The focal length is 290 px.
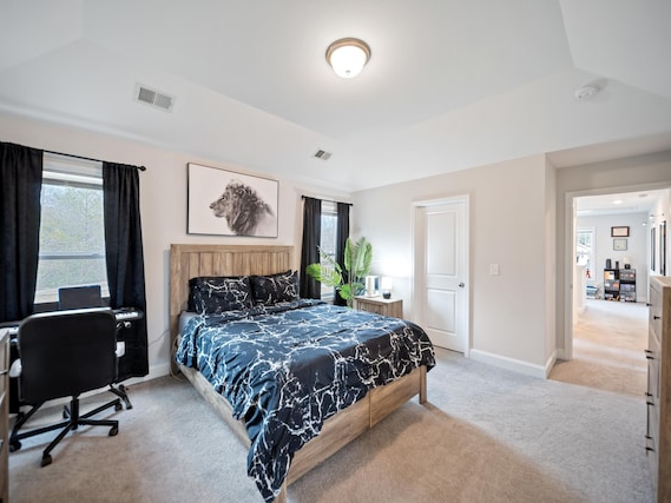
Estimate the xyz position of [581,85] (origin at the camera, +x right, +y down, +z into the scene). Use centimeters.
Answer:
(199, -135, 233)

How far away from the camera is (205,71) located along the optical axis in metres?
2.30

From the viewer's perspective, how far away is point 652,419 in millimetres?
1734

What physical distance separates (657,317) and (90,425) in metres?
3.79

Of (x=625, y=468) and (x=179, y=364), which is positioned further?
(x=179, y=364)

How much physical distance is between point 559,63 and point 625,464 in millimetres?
2806

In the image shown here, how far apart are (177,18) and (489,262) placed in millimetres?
3730

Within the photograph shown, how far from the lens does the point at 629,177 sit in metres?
3.18

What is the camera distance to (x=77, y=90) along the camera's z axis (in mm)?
2272

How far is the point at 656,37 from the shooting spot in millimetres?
1614

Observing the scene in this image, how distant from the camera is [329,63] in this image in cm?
218

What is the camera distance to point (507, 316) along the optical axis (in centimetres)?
336

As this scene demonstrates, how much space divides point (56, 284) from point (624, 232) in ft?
37.6

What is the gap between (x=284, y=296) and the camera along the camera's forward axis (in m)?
3.50

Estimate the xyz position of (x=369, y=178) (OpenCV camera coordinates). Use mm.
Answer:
(549, -1177, 4609)

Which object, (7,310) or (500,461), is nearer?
(500,461)

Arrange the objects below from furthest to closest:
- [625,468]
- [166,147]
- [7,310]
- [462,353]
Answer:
[462,353] → [166,147] → [7,310] → [625,468]

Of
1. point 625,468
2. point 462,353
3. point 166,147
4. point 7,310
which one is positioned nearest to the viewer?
point 625,468

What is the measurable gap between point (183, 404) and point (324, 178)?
338 cm

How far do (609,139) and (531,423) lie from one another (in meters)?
2.68

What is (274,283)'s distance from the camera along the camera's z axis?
138 inches

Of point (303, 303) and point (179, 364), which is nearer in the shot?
point (179, 364)

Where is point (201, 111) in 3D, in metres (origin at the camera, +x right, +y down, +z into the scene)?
(-1.30, -1.36, 2.76)
